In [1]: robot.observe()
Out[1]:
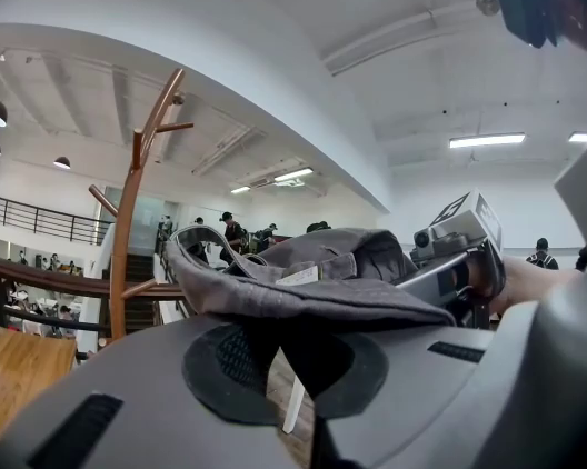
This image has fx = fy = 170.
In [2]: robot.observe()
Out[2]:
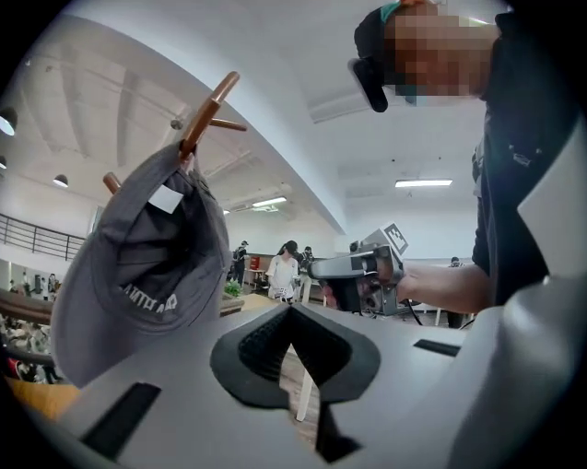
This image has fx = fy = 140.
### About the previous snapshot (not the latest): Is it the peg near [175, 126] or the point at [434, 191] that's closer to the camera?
The peg near [175, 126]

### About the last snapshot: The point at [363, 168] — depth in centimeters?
Approximately 257 centimeters

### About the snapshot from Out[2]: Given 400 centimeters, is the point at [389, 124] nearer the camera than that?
Yes

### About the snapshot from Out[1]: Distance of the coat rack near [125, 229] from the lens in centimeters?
Approximately 23 centimeters

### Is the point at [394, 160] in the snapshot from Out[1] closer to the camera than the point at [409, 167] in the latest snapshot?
No

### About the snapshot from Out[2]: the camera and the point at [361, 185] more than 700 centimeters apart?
No

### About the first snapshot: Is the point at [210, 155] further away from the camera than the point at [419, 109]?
Yes

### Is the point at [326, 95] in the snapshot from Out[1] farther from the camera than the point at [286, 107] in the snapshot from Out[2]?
Yes

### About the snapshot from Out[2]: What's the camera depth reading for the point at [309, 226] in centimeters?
Approximately 412 centimeters

